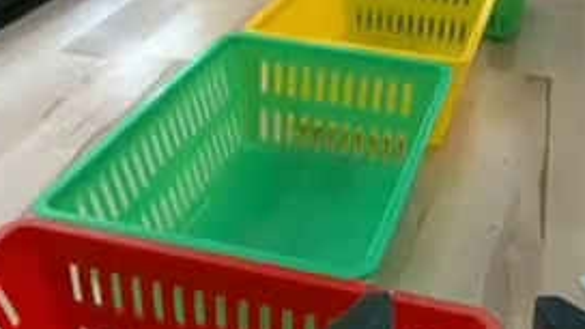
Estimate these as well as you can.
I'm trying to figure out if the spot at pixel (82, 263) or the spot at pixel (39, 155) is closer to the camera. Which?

the spot at pixel (82, 263)

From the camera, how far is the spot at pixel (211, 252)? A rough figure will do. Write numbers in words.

two hundred twenty-seven millimetres

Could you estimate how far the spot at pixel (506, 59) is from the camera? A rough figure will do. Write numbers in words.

four hundred eighty-six millimetres

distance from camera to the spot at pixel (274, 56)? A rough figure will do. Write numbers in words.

three hundred seventy-one millimetres

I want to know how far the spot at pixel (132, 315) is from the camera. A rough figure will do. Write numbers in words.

two hundred fifty-three millimetres

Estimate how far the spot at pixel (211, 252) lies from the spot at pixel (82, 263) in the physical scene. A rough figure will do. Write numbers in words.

fifty millimetres

